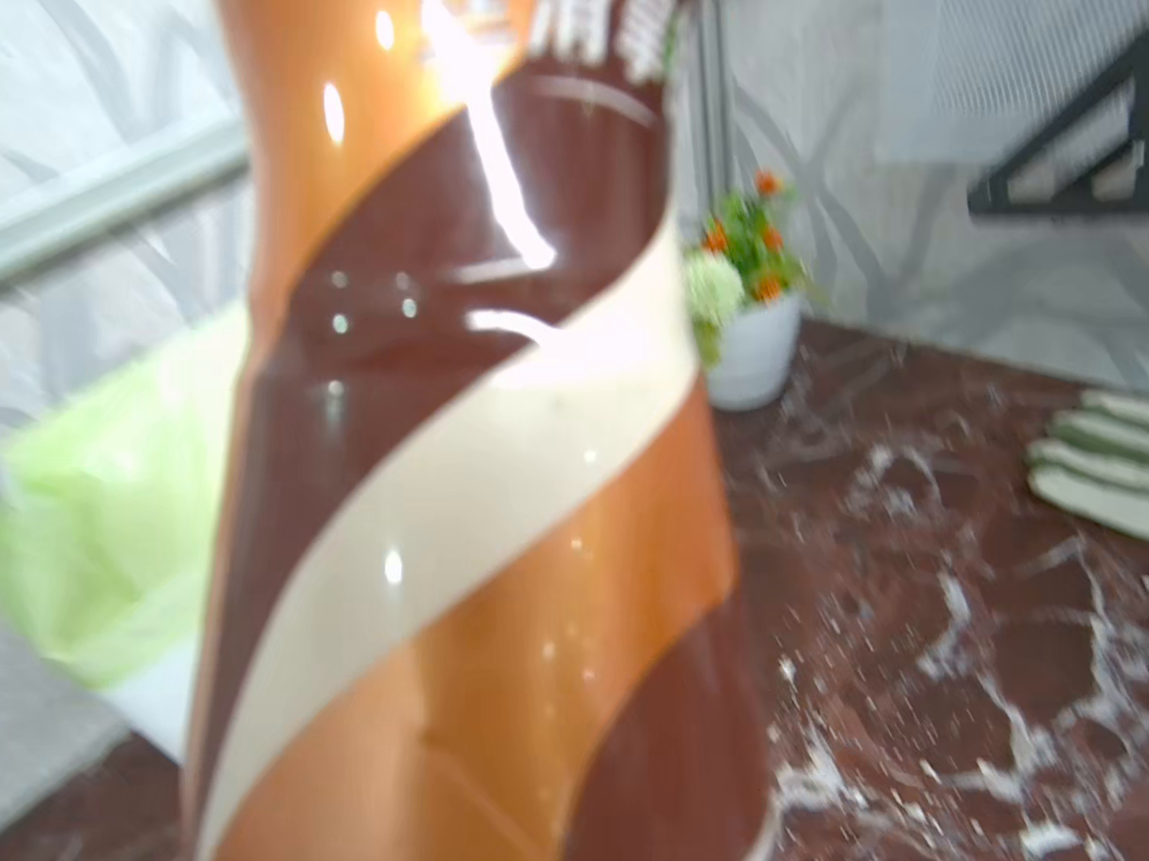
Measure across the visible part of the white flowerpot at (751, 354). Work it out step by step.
Real span ≈ 11.3 cm
Edges: (739, 409), (763, 303)
Span in pixels = √((763 - 739)² + (409 - 303)²) = 109 px
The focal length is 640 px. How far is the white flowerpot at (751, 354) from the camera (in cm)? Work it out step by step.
Distance = focal length × real span / span in pixels = 640 × 11.3 / 109 = 66.3 cm
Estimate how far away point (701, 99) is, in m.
0.771
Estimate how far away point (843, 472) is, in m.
0.583
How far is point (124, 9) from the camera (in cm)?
45.9
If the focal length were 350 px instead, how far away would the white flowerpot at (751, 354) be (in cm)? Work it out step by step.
Distance = focal length × real span / span in pixels = 350 × 11.3 / 109 = 36.3 cm
